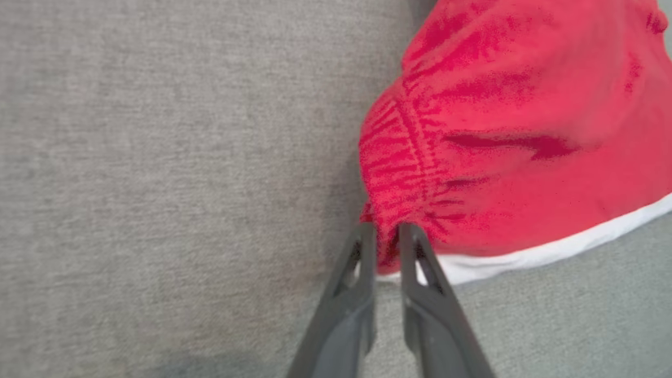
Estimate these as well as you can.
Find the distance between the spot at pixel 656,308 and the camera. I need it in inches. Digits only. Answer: 7.9
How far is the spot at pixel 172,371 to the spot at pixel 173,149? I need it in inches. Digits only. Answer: 2.6
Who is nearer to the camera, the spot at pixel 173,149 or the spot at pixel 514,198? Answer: spot at pixel 173,149
